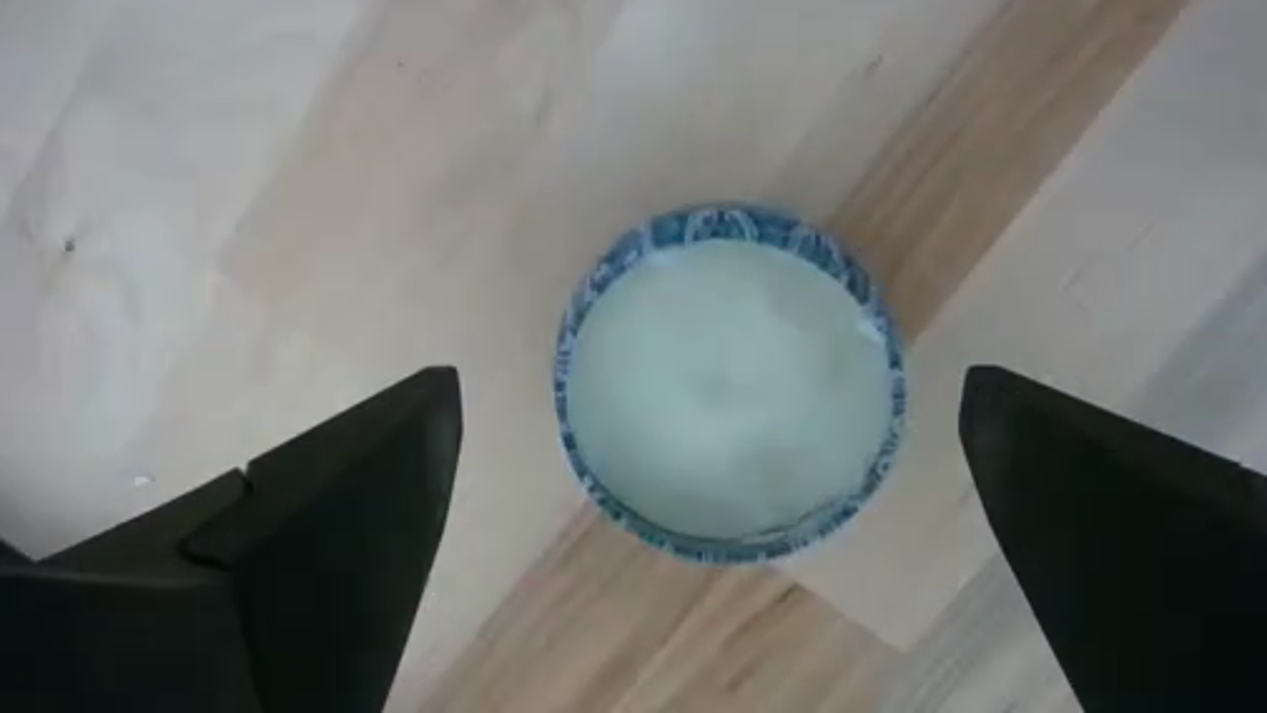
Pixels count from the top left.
Input: width of the small blue-rimmed white candle cup at (728,385)?
A: 39 millimeters
B: 106 millimeters
C: 175 millimeters
D: 64 millimeters
Output: D
Input: I'd like the distance from the camera to the small blue-rimmed white candle cup at (728,385).
A: 80 millimeters
B: 151 millimeters
C: 285 millimeters
D: 42 millimeters
Output: B
